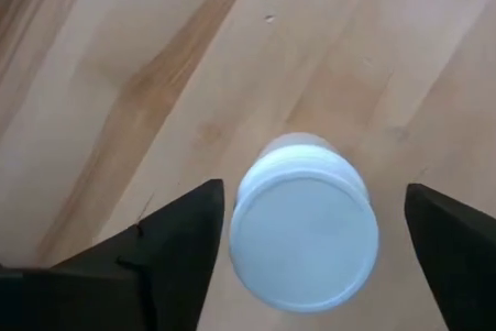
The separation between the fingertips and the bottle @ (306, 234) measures 2.5 centimetres.
